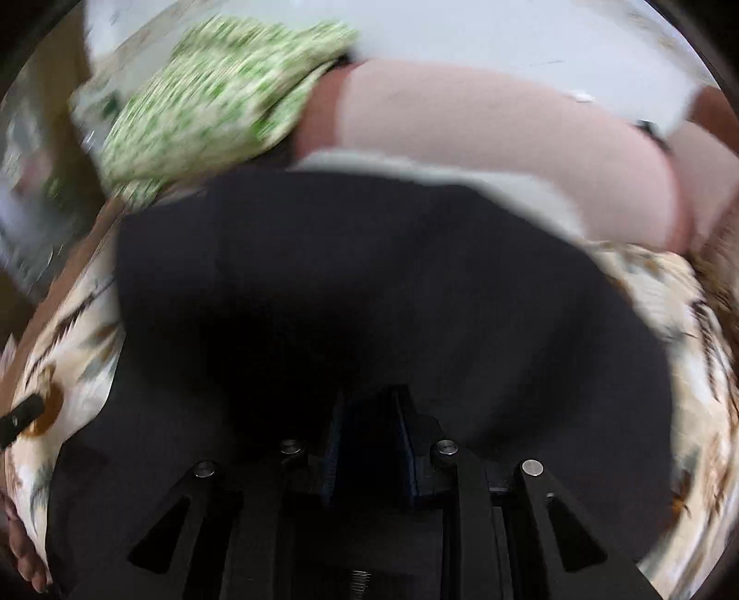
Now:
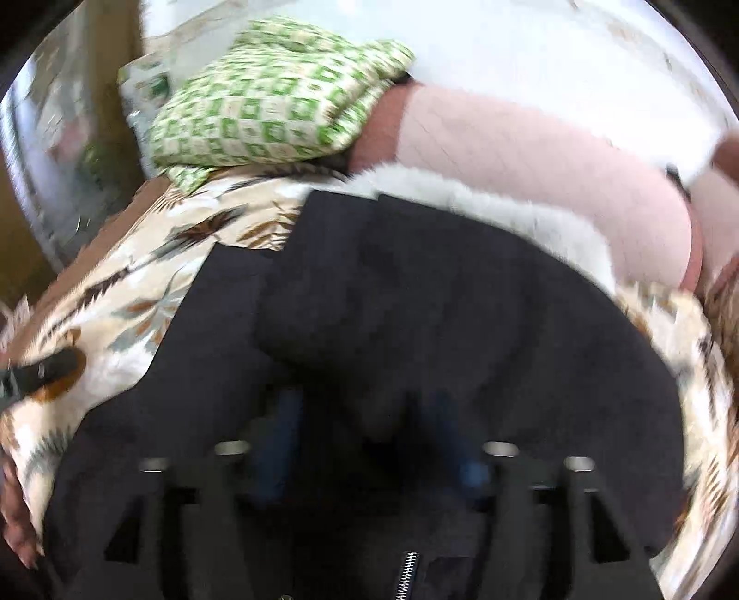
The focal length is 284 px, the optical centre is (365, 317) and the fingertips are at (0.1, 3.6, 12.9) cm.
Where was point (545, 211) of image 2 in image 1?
[504, 177]
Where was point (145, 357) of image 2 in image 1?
[109, 381]
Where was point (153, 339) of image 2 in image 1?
[116, 363]
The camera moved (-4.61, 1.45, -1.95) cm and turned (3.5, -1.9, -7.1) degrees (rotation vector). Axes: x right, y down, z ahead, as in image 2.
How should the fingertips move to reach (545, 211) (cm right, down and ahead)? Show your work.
Same point in image 1: (504, 177)
Lens distortion: too large to triangulate
Depth by eye ≈ 24.4 cm
Right of the camera ≈ 19.4 cm
Down from the camera ≈ -11.4 cm
From the fingertips = (right, down, depth) - fingertips = (19.4, -11.4, 24.4) - (0.1, 3.6, 12.9) = (19.3, -15.0, 11.5) cm
Between the fingers? no
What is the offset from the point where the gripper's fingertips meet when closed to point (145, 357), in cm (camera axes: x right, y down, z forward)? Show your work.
Same point in image 1: (109, 381)
Lens distortion: too large to triangulate
Depth by eye ≈ 22.4 cm
Right of the camera ≈ -22.4 cm
Down from the camera ≈ 4.0 cm
From the fingertips = (right, down, depth) - fingertips = (-22.4, 4.0, 22.4) - (0.1, 3.6, 12.9) = (-22.5, 0.4, 9.5) cm
Between the fingers? no
